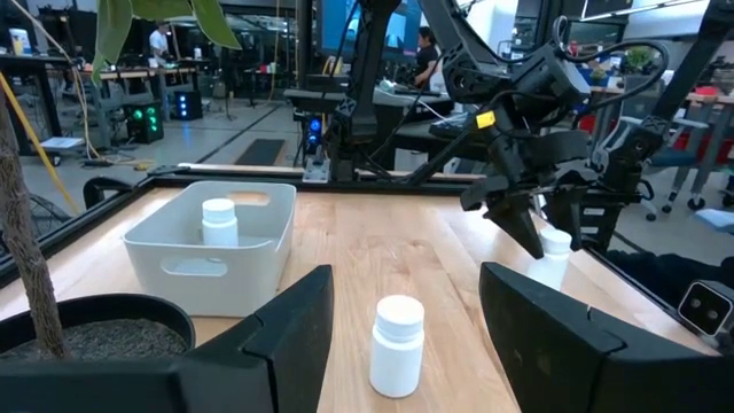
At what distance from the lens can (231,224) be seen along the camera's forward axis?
1.365ft

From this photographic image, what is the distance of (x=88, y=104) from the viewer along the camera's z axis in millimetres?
3817

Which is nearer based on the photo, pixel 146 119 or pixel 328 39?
pixel 328 39

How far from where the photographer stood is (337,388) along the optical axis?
303 millimetres

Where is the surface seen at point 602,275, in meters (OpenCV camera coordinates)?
(0.317, 0.088, 0.502)

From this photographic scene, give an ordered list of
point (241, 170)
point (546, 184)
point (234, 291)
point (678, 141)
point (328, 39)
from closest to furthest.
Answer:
point (234, 291) → point (546, 184) → point (241, 170) → point (328, 39) → point (678, 141)

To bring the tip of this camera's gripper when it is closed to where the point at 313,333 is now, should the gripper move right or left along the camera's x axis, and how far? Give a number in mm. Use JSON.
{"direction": "left", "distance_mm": 22}

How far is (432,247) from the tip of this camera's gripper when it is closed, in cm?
45.3

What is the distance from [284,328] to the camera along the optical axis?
67mm

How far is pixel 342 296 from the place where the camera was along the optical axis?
0.424 m

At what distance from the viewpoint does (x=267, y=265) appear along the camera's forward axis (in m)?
0.367

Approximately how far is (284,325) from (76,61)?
4.840 m

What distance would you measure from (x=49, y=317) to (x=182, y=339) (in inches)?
3.58

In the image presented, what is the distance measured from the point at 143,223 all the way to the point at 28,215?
258 millimetres

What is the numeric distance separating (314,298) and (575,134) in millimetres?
424

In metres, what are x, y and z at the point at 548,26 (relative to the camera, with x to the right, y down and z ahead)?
(0.330, -0.342, 0.681)

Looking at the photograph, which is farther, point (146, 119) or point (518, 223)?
point (146, 119)

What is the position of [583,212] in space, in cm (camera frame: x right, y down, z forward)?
(46.9, 0.3, 81.3)

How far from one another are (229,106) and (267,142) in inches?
57.30

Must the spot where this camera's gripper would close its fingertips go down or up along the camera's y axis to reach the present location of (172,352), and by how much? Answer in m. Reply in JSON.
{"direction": "down", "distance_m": 0.070}

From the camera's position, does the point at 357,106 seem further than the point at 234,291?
Yes

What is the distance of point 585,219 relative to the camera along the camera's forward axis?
32.27 inches

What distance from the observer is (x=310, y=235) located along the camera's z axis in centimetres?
56.1

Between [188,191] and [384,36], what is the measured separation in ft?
1.357

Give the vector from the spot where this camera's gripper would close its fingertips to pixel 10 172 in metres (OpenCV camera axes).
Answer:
(-0.143, -0.034, 0.027)

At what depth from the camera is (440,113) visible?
52.29 inches

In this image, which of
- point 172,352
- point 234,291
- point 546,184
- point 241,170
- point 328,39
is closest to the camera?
point 172,352
